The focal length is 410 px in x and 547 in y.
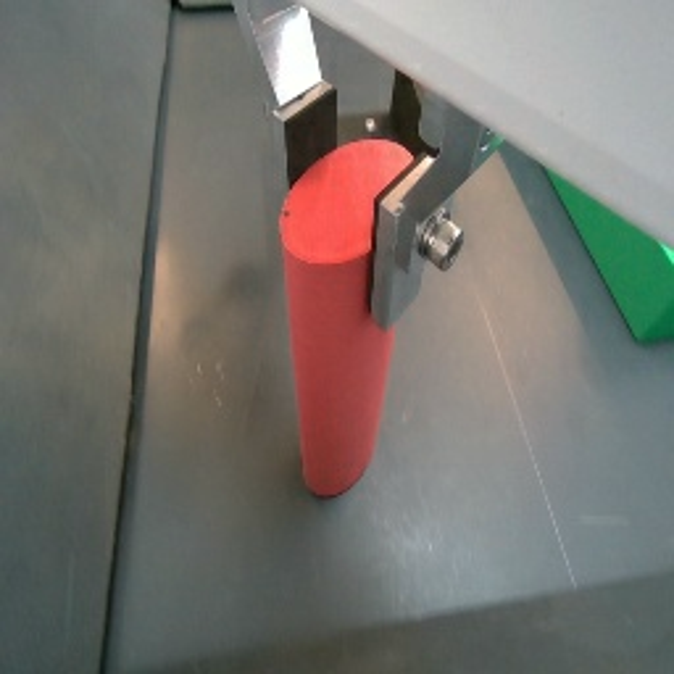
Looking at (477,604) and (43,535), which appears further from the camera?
(477,604)

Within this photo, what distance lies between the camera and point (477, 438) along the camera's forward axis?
263 millimetres

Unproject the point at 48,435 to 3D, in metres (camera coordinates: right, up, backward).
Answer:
(-0.147, -0.039, -0.213)

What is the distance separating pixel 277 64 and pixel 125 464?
20.1cm

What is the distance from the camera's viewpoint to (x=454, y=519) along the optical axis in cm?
24.0

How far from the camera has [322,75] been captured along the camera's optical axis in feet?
1.406

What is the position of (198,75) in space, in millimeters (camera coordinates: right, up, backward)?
(-135, 203, -422)

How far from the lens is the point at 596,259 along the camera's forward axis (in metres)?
0.328

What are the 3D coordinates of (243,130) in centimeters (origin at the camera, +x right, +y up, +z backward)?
(-8.1, 14.6, -38.5)

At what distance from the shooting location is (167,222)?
0.332 m

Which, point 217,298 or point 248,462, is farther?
point 217,298

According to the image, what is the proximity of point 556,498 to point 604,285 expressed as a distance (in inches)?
5.91

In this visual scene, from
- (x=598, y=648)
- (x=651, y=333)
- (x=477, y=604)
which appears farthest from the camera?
(x=651, y=333)

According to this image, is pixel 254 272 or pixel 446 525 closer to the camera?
pixel 446 525

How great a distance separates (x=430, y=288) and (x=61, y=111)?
288mm

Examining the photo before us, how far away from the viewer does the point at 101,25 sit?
0.364 metres

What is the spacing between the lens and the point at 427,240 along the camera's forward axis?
12.0 centimetres

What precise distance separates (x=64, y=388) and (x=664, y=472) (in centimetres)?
36.3

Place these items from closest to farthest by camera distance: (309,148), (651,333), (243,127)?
(309,148) → (651,333) → (243,127)

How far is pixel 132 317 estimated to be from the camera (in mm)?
277

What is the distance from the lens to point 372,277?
140 millimetres

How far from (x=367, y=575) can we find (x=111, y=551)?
0.451ft

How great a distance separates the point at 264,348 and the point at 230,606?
12.2 cm
